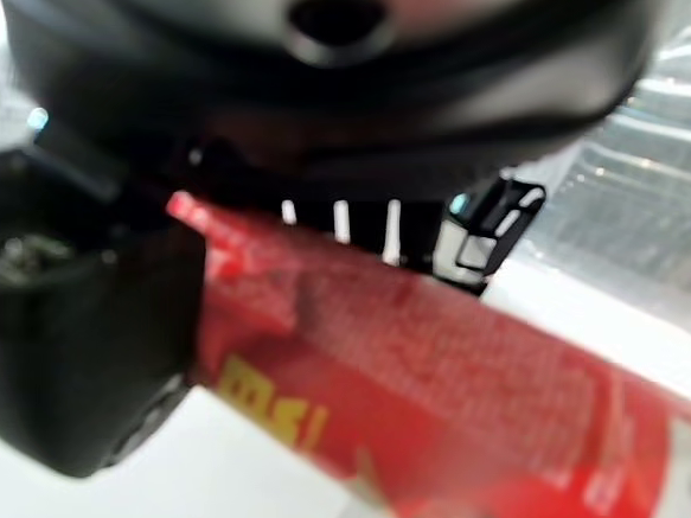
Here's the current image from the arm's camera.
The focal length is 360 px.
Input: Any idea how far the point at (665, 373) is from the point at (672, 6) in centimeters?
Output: 16.8
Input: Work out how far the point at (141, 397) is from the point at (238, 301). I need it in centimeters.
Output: 2.5
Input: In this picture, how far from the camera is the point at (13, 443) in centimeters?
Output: 6.1
